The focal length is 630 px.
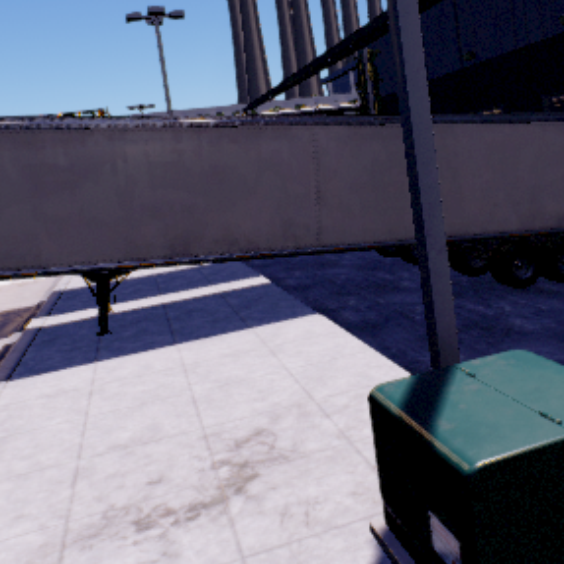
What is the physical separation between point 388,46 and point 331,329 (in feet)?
63.5

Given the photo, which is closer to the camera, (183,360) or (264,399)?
(264,399)

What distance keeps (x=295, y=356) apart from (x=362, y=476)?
3.67m

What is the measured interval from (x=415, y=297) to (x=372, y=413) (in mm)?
10303

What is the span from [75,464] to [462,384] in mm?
4275

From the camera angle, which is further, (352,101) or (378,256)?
(352,101)

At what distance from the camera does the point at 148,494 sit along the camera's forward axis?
5899 mm

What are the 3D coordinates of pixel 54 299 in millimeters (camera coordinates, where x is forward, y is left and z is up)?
(17212, 5823, -320)

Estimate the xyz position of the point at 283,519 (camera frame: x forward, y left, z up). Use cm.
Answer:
(510, -5, -178)

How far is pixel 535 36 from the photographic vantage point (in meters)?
16.4

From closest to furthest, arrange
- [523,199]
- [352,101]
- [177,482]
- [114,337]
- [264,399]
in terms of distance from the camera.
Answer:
[177,482] → [264,399] → [114,337] → [523,199] → [352,101]

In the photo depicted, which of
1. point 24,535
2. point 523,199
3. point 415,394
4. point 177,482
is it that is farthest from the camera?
point 523,199

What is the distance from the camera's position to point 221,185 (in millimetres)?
12276

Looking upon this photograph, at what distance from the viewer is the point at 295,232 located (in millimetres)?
12755

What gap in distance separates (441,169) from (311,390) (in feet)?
24.3

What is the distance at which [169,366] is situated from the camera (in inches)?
379

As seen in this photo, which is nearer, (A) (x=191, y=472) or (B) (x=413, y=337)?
(A) (x=191, y=472)

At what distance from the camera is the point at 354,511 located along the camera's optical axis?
502cm

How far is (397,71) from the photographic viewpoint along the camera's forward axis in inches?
180

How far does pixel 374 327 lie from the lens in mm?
12097

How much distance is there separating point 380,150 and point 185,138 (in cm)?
401

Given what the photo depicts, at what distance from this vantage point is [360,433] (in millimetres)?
6325

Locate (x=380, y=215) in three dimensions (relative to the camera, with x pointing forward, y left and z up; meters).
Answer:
(13.11, -2.13, 1.47)
